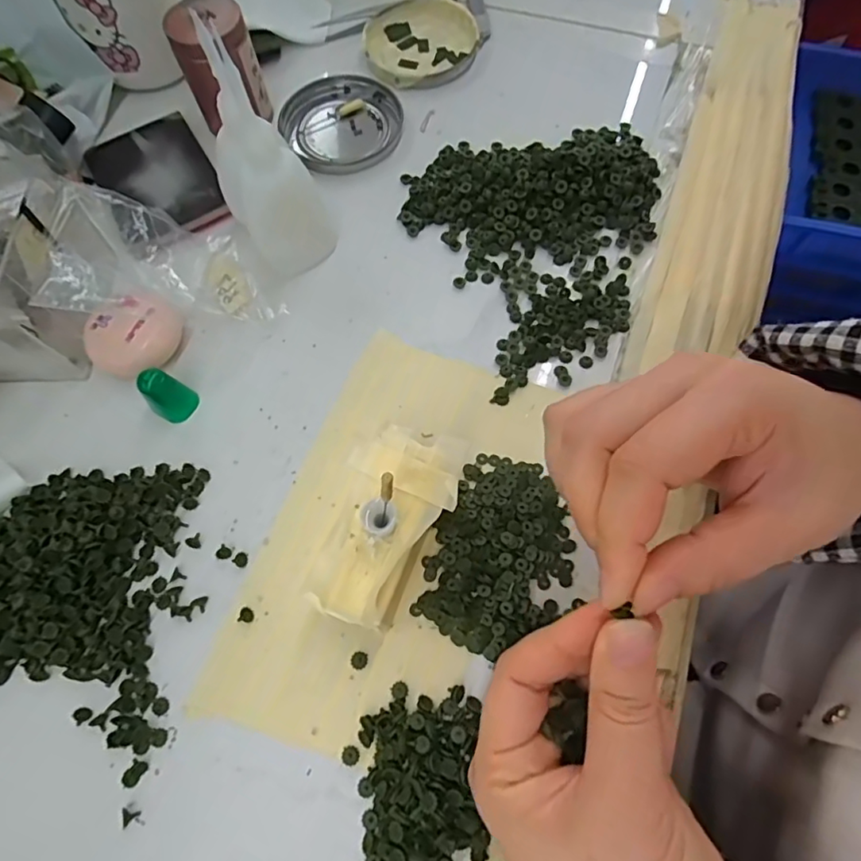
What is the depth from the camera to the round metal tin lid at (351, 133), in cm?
36.3
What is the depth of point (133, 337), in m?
0.278
